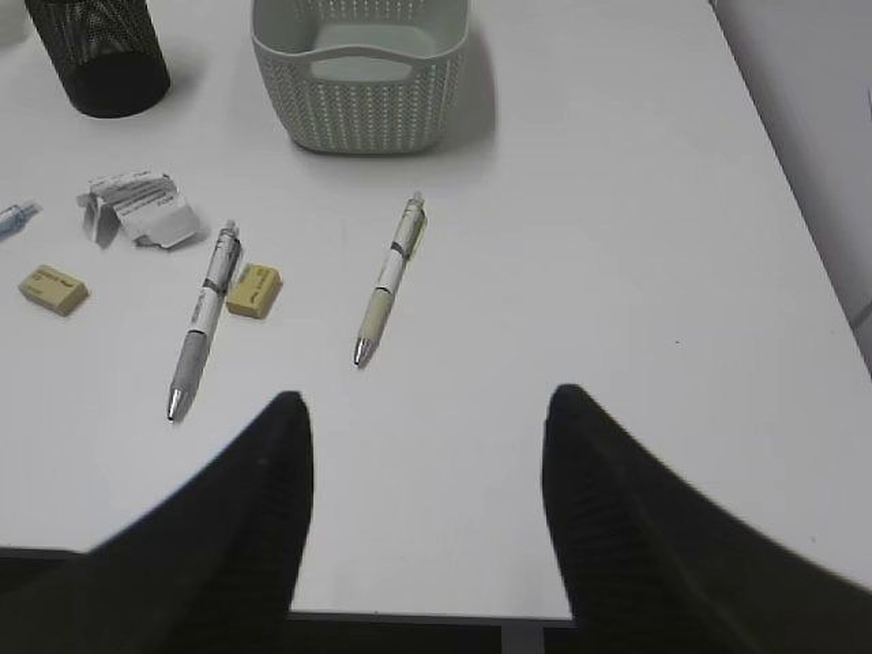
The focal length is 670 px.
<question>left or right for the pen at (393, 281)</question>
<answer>Left</answer>
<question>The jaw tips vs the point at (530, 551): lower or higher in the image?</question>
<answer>Higher</answer>
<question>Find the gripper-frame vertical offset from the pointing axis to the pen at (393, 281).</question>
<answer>88 millimetres down</answer>
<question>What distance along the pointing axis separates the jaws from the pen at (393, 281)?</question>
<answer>Roughly 287 millimetres</answer>
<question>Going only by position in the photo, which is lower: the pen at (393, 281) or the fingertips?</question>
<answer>The fingertips</answer>
